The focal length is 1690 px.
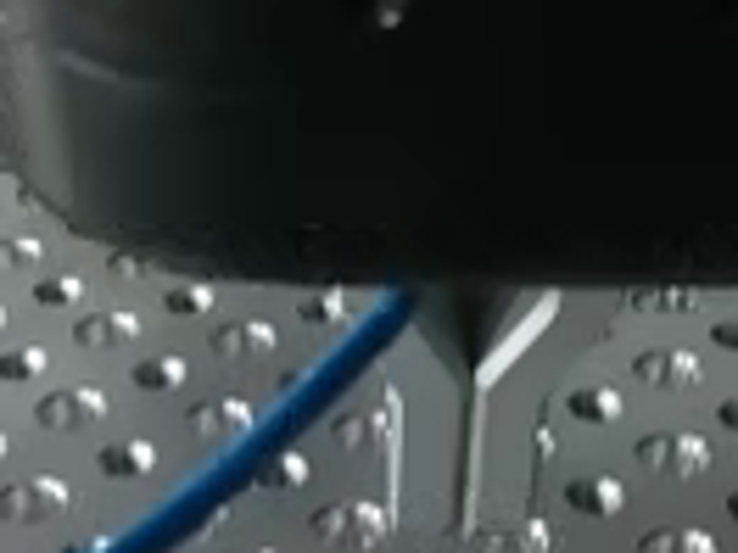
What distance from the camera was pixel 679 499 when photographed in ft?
0.693

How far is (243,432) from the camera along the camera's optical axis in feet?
0.729

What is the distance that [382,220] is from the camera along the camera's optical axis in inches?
3.66

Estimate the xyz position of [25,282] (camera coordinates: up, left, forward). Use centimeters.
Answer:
(-0.1, 5.2, 25.6)

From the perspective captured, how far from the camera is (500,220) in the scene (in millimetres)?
93

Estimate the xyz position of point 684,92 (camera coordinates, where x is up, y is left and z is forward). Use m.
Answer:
(0.009, -0.016, 0.088)

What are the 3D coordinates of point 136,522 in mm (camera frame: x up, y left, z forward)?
(-29, 28, 201)

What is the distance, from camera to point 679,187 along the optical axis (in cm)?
9.2

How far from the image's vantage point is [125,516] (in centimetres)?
20.8

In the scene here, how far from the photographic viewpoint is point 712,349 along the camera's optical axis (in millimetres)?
241

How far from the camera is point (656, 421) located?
0.226 metres

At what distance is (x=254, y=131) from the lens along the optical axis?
0.089m
